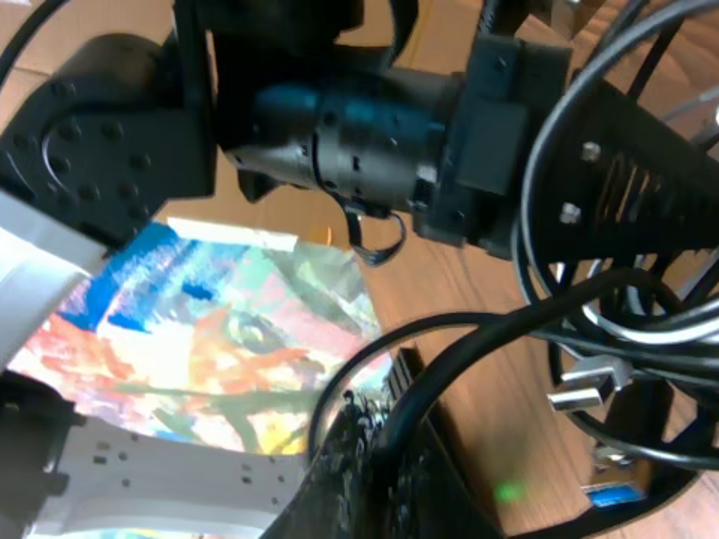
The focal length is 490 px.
(1) Depth estimate for pixel (155, 333), please. [centimeters] Use a full sentence.
Solution: The distance from the camera to pixel (155, 333) is 102.3 cm.
(2) Taking 34 cm as the threshold, is pixel (313, 36) beyond it from the camera?
Solution: No.
(3) Is pixel (283, 50) farther from the camera than pixel (132, 343), or is it the other way around? Use a full sentence.
Solution: Of the pair pixel (283, 50) and pixel (132, 343), the one farther out is pixel (132, 343).
(4) What depth would a depth sensor at the camera report for pixel (86, 372) (centimeters)? Use a full sentence.
Solution: The camera is separated from pixel (86, 372) by 105.2 cm.
(5) How far apart are pixel (283, 50) and pixel (86, 372) in real space, point to point (centimeters)? Use a full sentence.
Solution: Pixel (283, 50) and pixel (86, 372) are 108.1 cm apart.
(6) Relative to the camera, is pixel (262, 228) nearer than pixel (295, 397)?
Solution: Yes.
(7) Length of the straight line joining pixel (262, 228) and pixel (132, 343) (centimeters)? Use a full sentence.
Solution: Measured point to point, pixel (262, 228) and pixel (132, 343) are 39.5 cm apart.
(8) From pixel (313, 36), how far is pixel (155, 333) (centimeters)? Use a full sentence.
Solution: The direct distance between pixel (313, 36) and pixel (155, 333) works out to 96.8 cm.
